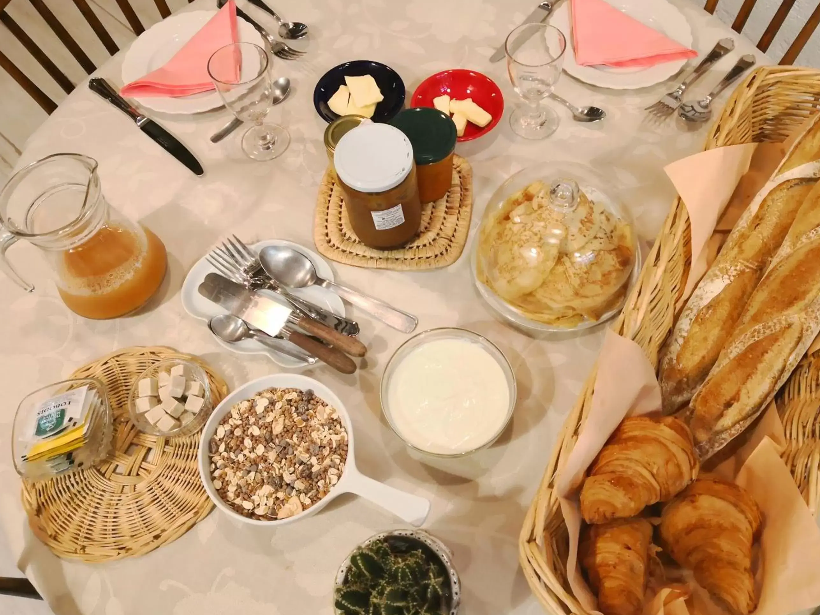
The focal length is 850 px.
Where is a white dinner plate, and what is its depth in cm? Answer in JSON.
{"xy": [254, 345], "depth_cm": 92.4}
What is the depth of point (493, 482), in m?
0.842
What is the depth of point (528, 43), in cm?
110.5
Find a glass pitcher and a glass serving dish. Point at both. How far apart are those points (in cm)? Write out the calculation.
Glass pitcher: pixel (78, 237), depth ≈ 88.4 cm
Glass serving dish: pixel (556, 251), depth ≈ 87.2 cm
Offset in the image plane ≈ 49.8 cm
Depth offset = 88.4 − 87.2 = 1.2 cm
Distance = √(offset in the image plane² + depth offset²) = √(49.8² + 1.2²) = 49.8 cm
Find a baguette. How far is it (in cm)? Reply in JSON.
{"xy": [759, 243], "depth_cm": 84.2}
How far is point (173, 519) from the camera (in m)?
0.825
